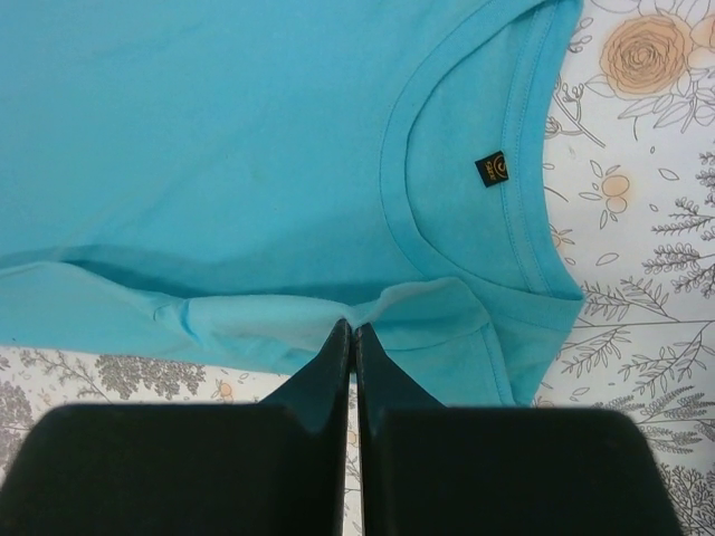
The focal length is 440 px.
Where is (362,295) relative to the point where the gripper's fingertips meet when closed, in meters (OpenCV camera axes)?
(0.004, -0.005, 0.138)

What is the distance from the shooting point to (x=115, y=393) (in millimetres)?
382

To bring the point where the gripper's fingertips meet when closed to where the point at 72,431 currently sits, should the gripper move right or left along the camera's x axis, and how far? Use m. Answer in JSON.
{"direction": "left", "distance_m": 0.020}

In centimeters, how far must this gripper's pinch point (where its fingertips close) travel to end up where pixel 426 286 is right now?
11.7

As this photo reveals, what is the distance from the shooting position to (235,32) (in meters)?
0.30

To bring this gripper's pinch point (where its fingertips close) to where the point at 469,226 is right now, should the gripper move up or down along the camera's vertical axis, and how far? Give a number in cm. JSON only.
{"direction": "up", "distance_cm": 4.7}

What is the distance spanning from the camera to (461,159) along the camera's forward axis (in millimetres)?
256

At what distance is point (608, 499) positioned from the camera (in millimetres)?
30

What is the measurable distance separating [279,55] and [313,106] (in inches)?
1.71

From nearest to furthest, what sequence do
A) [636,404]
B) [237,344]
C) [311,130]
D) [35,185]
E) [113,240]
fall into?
[636,404]
[311,130]
[237,344]
[113,240]
[35,185]

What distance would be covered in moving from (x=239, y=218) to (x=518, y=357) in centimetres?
20.8

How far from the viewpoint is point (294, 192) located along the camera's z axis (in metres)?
0.30

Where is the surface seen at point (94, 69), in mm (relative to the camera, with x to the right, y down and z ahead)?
(-213, -164, 350)

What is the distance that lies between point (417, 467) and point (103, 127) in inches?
16.05

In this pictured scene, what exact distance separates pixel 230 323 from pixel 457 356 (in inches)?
6.11

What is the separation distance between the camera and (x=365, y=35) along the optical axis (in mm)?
269

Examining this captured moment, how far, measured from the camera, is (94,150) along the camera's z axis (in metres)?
0.36

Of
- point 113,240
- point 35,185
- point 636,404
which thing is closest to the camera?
point 636,404

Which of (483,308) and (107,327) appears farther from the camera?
(107,327)

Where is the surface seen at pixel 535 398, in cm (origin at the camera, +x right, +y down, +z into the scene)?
(10.5, 7.4, 25.7)

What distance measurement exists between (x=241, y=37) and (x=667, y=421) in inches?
13.86

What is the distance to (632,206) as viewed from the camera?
229 mm

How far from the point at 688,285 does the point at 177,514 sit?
267mm

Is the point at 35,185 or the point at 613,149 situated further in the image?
the point at 35,185

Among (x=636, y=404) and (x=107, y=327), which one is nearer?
(x=636, y=404)

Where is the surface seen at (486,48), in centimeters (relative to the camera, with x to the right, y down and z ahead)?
(7.2, -12.6, 24.5)

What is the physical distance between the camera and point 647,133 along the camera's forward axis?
8.78 inches
